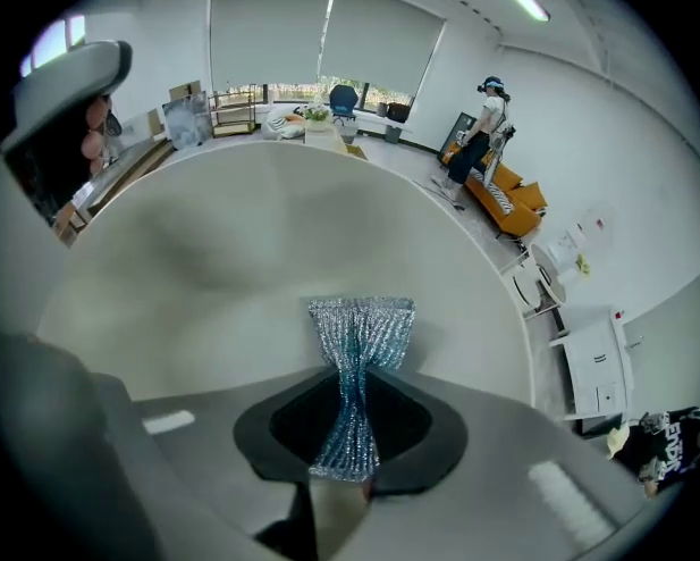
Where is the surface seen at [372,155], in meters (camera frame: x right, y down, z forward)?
(0.323, -1.828, 2.162)

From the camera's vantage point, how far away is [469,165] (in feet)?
4.873

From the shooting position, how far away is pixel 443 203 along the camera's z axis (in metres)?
1.816

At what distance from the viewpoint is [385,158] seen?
2.178 m

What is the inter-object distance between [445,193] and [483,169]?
0.862m

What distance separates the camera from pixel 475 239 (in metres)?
1.609

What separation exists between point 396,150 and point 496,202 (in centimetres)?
181.9

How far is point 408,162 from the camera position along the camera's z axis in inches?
89.05

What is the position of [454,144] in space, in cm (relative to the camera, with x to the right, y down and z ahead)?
(166.2, -218.6, 206.4)

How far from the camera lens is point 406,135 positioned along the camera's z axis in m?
2.616

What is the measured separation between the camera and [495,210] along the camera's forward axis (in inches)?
65.50

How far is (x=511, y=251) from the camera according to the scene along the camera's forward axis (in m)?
1.695
